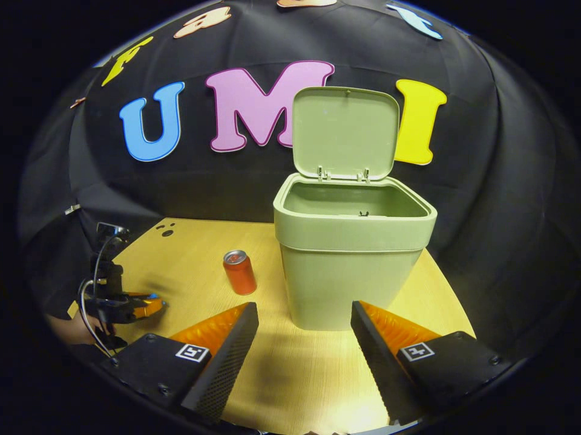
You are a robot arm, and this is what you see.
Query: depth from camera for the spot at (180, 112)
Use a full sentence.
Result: The estimated depth of the spot at (180, 112) from the camera is 441 mm.
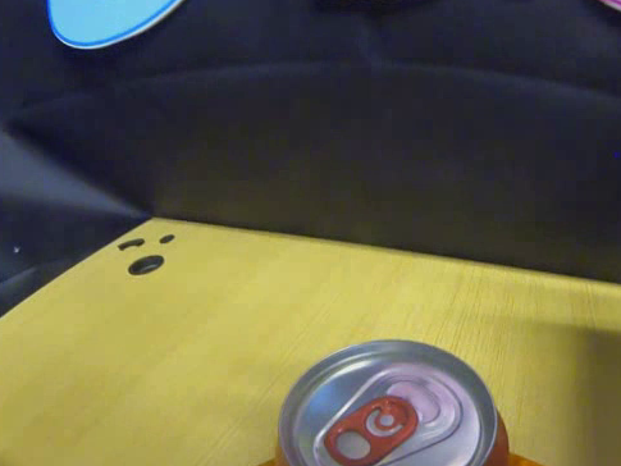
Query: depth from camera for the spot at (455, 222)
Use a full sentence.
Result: The estimated depth of the spot at (455, 222) from the camera is 428 mm.
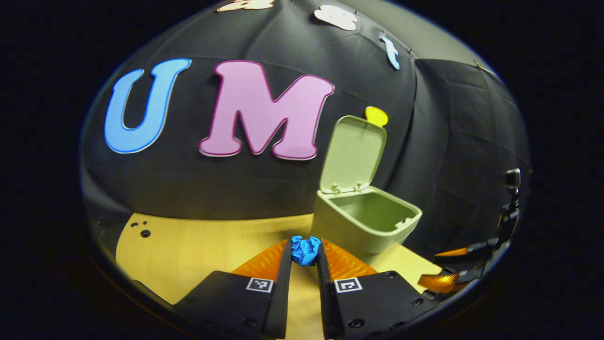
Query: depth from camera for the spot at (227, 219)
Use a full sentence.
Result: The estimated depth of the spot at (227, 219) from the camera is 501 mm.
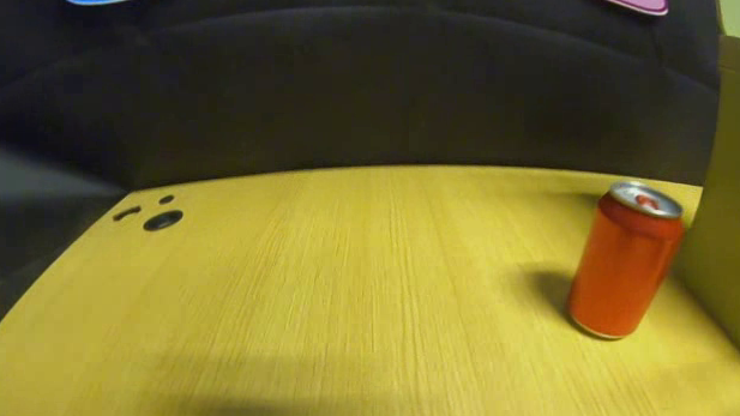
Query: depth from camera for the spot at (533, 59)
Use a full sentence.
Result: The estimated depth of the spot at (533, 59) from the camera is 412 mm.
